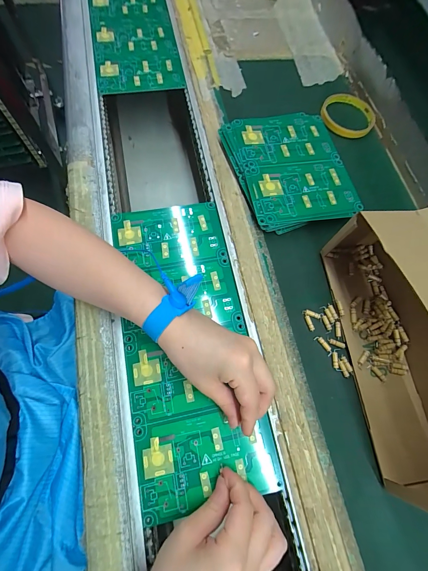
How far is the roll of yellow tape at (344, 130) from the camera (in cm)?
44.1
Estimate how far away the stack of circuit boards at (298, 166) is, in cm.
38.5
